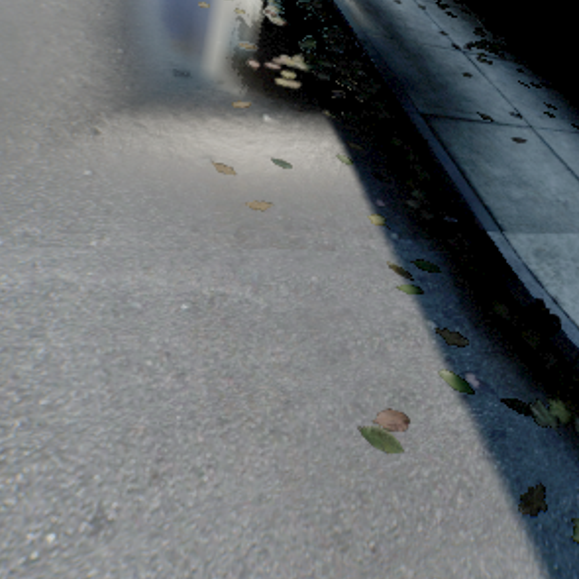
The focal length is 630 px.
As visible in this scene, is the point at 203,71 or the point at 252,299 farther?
the point at 203,71

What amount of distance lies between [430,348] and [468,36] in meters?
5.79

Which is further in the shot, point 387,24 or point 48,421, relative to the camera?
point 387,24

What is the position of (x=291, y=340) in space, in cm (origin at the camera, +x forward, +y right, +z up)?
(365, 4, -26)

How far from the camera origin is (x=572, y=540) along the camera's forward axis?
120 inches

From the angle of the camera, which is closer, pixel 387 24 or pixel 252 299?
pixel 252 299

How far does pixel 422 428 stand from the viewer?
3377 mm

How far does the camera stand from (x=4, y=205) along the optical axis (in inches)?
158

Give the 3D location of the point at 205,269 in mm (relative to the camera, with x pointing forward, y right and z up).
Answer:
(3926, -463, 146)

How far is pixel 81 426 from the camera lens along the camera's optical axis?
3.10 m

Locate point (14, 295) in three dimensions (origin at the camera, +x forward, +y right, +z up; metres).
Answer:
(3.55, -1.32, 0.02)

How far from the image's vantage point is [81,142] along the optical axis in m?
4.60

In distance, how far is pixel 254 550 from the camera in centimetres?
283

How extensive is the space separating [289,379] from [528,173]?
316 cm

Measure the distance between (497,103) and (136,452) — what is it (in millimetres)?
5131

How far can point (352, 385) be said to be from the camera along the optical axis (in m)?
3.50

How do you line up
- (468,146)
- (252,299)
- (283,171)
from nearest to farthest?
(252,299) < (283,171) < (468,146)

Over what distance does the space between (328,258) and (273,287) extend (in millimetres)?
490

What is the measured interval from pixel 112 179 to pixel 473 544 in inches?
120

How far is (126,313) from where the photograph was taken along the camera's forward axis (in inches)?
141

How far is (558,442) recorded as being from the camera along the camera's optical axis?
3.46 m

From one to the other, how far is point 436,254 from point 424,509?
6.36 feet

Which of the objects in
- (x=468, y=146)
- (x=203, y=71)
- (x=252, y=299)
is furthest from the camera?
(x=203, y=71)
